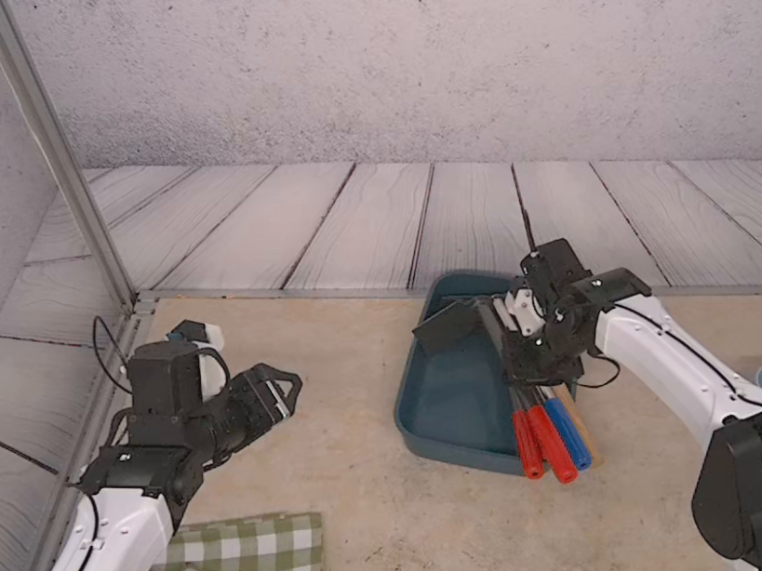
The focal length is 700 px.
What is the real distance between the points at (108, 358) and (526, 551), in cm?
77.7
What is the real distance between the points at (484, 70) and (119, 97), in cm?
51.4
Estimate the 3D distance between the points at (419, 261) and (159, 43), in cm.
51.8
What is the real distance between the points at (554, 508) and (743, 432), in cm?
43.7
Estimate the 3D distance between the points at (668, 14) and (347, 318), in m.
0.66
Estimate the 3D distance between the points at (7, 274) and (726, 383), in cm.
89.2
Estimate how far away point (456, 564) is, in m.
0.92
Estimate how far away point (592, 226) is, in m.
1.17
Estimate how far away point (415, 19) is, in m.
0.92
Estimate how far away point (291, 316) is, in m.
1.22
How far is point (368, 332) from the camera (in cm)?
118.8
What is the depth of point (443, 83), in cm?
98.3
